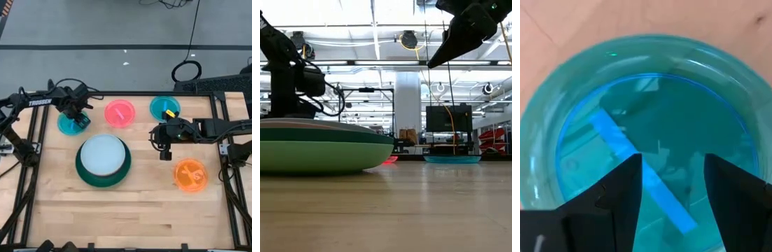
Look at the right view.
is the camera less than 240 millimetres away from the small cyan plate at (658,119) Yes
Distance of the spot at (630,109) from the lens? 126 millimetres
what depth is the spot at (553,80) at 130 millimetres
